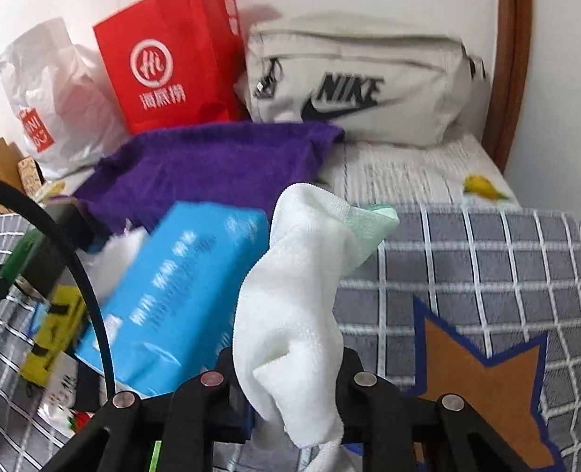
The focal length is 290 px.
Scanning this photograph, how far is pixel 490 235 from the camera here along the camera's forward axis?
0.223 m

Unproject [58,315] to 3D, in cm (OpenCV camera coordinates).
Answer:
(-21.7, 7.1, 19.8)

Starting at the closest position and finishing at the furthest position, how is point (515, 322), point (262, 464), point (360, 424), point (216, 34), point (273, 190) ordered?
point (360, 424), point (262, 464), point (515, 322), point (273, 190), point (216, 34)

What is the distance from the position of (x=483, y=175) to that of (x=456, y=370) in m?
0.287

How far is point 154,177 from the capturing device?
384mm

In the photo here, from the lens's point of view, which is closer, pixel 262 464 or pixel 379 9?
pixel 262 464

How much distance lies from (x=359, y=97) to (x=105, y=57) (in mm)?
440

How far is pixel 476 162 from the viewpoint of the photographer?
1.153 ft

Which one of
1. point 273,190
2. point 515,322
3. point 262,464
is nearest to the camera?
point 262,464

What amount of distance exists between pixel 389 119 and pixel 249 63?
227 mm

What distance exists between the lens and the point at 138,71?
380mm

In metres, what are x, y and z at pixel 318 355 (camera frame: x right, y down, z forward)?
(0.007, 0.029, 0.067)

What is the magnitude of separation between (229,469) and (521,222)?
32.1 centimetres

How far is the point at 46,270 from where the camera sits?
232 millimetres

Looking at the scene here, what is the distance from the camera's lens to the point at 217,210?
8.66 inches

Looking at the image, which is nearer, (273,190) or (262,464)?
(262,464)

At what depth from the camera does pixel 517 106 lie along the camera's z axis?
39.1 cm

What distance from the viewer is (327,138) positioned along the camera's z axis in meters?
0.330

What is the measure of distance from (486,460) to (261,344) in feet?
0.228

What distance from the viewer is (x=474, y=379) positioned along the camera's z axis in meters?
0.153

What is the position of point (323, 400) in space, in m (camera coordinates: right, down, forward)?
(0.008, 0.040, 0.063)

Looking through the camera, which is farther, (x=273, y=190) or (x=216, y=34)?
(x=216, y=34)

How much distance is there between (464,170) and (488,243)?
6.39 inches
